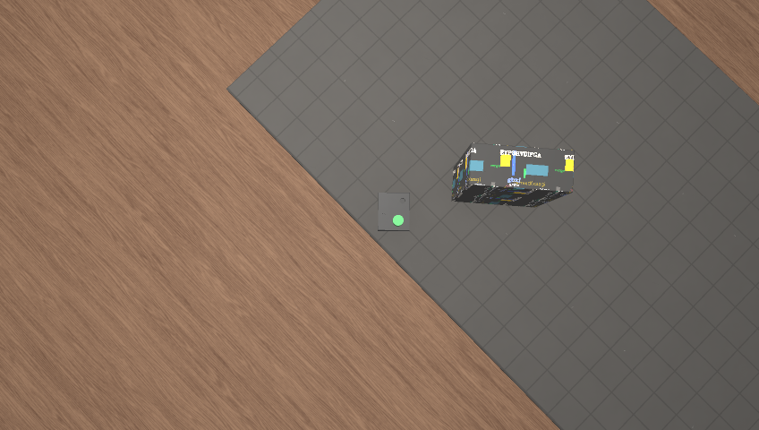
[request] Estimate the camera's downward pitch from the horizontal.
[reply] about 85 degrees
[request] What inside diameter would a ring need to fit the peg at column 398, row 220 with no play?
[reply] about 0.017 metres
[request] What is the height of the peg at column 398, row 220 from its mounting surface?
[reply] about 0.020 metres
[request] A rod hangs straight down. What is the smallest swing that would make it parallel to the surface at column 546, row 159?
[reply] about 90 degrees
